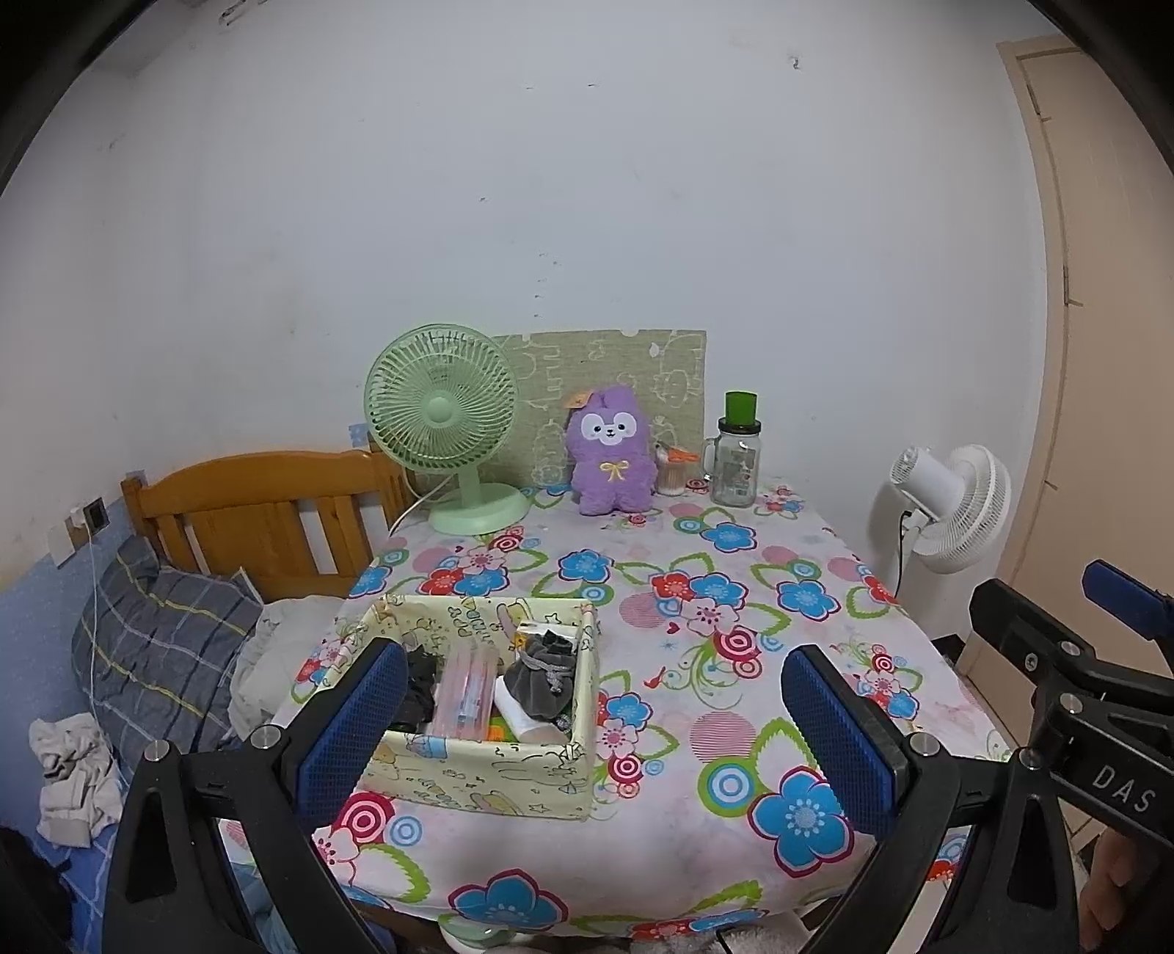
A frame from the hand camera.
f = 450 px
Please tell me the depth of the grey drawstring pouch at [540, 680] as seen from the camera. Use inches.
12.0

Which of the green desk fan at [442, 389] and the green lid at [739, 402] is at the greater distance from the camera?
green lid

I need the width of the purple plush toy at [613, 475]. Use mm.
127

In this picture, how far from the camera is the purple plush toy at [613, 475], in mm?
709

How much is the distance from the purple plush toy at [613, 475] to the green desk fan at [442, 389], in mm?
296

